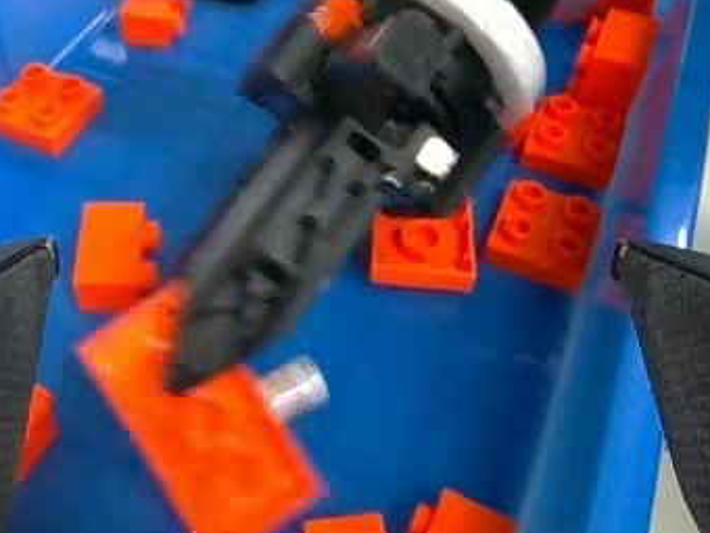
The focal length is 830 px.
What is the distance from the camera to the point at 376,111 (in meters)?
0.19

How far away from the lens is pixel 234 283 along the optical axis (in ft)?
0.59

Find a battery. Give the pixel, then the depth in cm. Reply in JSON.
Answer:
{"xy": [297, 381], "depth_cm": 21.0}

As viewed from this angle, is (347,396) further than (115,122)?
No

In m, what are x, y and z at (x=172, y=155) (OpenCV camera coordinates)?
(-0.063, -0.038, 0.276)

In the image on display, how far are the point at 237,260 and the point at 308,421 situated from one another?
6.2 cm

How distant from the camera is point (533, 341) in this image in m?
0.24

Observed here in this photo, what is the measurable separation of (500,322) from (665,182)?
63mm

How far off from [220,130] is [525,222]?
10.8 centimetres

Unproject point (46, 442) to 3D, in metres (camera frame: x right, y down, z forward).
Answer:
(-0.081, 0.046, 0.213)

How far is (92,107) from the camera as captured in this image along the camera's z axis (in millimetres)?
279

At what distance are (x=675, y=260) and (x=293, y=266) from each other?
99mm

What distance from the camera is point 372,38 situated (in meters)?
0.18

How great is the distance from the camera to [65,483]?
20.7 cm

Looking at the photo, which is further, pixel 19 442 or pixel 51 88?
pixel 51 88

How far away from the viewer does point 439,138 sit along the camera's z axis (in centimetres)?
19.7

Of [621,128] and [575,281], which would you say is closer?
[575,281]

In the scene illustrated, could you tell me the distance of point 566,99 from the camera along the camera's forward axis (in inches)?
11.32
